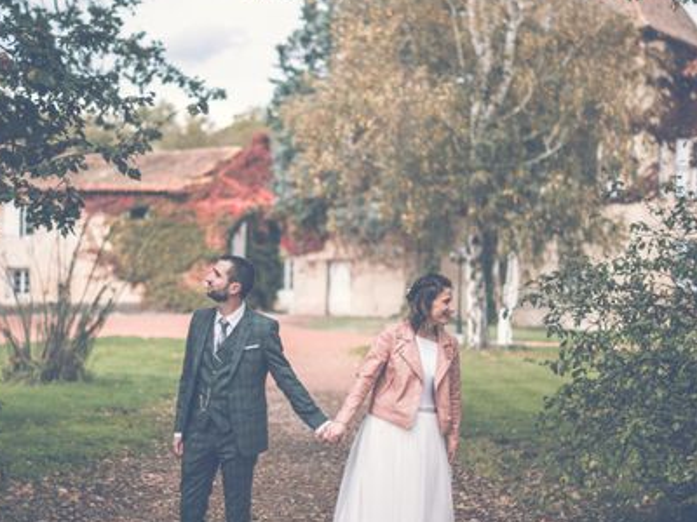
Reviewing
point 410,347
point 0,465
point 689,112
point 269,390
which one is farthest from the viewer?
point 689,112

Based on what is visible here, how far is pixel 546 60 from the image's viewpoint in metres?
25.2

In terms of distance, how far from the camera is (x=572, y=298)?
24.8 feet

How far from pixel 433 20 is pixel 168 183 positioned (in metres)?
16.6

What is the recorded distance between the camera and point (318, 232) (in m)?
41.2

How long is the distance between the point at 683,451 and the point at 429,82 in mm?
20334

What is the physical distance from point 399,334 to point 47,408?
8817mm

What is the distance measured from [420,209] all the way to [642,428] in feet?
56.5

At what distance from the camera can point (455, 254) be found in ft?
99.0

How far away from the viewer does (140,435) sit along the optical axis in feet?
42.3

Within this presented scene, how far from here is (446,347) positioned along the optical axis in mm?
6736

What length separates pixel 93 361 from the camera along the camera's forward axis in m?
20.6

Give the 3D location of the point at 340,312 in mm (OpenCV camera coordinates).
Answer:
(-285, 1850, 41983)

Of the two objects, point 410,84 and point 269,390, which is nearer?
point 269,390

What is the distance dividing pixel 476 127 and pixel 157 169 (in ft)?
65.3

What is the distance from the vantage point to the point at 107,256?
39.6 m

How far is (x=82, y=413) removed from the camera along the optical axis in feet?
46.7

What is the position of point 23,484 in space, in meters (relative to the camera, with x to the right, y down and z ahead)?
(-2.86, 1.97, 10.09)

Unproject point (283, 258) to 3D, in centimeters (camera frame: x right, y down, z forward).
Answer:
(-247, -10, 4407)

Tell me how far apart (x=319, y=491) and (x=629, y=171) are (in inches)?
611

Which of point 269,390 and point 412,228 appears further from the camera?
point 412,228

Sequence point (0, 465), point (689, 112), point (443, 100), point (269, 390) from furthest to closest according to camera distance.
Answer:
point (689, 112)
point (443, 100)
point (269, 390)
point (0, 465)

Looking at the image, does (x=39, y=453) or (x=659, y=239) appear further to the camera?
(x=39, y=453)
